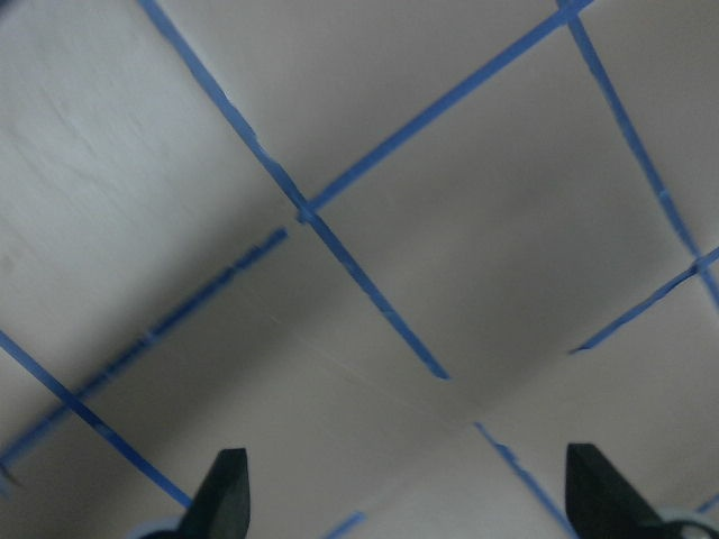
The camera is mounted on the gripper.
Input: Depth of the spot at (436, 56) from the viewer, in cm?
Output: 37.5cm
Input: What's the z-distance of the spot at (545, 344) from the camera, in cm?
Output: 45.4cm
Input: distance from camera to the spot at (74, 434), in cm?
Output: 41.6cm
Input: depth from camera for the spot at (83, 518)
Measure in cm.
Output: 43.8cm
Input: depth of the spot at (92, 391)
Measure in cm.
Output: 40.9cm
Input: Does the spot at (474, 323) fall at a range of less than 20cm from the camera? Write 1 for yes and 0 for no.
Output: 0
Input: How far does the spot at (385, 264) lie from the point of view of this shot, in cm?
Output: 41.4cm
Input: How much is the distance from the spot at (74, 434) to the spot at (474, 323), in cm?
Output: 33.7cm
